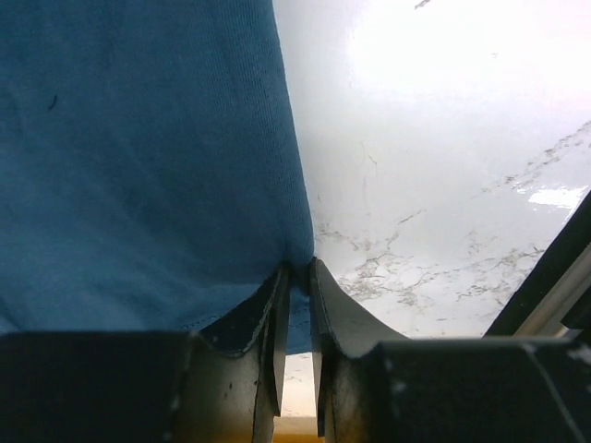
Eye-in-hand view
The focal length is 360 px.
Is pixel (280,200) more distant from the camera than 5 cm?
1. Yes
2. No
1.
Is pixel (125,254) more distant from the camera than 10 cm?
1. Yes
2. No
1.
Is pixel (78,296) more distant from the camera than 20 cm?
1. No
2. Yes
1.
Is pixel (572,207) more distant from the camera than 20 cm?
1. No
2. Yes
1.
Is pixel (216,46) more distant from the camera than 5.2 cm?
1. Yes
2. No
1.
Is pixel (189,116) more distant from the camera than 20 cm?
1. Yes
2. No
2.
